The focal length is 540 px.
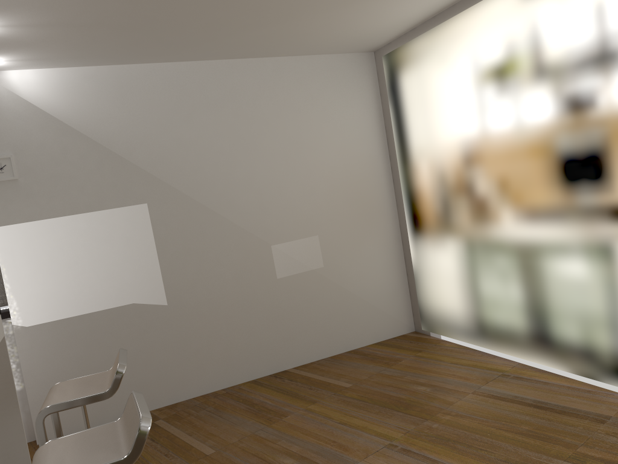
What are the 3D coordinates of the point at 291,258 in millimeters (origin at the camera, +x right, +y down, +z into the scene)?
(-160, 241, 4796)

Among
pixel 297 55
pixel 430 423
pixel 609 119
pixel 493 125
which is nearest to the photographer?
pixel 609 119

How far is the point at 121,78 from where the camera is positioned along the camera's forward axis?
13.8 feet

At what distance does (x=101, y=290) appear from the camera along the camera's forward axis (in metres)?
4.16

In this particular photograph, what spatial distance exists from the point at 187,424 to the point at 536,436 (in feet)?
7.78

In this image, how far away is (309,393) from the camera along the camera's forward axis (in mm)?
4153

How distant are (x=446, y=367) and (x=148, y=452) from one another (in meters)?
2.29

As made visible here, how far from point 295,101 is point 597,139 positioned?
254 centimetres

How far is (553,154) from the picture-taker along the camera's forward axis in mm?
3442

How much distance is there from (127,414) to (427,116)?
134 inches

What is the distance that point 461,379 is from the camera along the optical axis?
155 inches

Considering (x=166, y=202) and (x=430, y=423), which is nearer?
(x=430, y=423)

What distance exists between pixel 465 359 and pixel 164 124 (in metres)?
3.10

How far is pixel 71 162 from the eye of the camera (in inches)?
160

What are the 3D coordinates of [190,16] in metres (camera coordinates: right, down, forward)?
(-0.75, -1.37, 3.39)

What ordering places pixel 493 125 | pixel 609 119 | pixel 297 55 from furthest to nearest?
1. pixel 297 55
2. pixel 493 125
3. pixel 609 119

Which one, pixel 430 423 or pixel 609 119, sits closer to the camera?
pixel 609 119

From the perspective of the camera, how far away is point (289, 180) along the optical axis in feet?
15.7

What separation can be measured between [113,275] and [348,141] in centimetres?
239

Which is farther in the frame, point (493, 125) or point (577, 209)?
point (493, 125)

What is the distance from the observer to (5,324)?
4000mm

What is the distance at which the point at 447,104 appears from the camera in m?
4.27

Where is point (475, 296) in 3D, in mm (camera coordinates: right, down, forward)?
(1364, 530, 4375)
